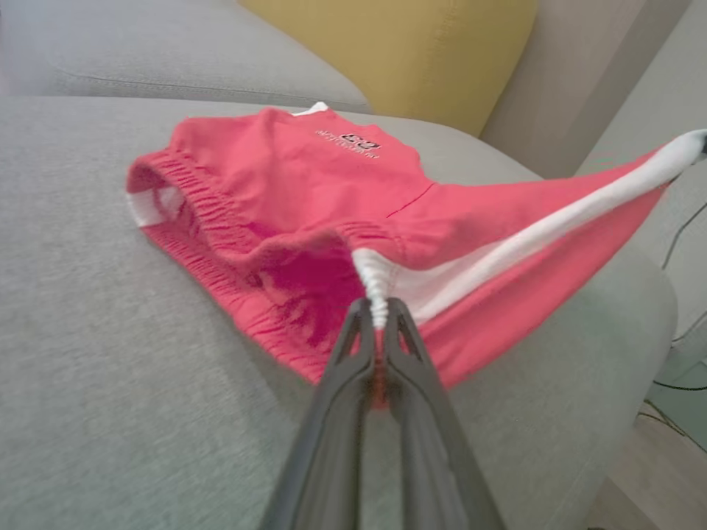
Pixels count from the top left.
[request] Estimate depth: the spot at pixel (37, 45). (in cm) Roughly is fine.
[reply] 49
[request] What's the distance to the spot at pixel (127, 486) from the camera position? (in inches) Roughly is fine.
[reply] 5
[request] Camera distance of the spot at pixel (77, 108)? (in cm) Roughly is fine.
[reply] 30
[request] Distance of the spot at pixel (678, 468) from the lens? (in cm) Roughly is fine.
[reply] 66
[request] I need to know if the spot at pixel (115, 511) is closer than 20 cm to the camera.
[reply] yes
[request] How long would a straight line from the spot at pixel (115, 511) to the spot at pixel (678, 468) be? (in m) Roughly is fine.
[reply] 0.99
